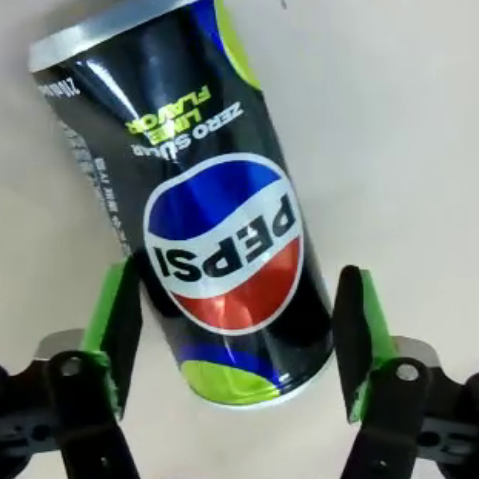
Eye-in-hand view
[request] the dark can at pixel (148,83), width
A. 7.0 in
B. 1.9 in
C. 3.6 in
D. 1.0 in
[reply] B. 1.9 in
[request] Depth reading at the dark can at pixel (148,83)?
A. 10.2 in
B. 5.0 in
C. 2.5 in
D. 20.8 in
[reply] B. 5.0 in
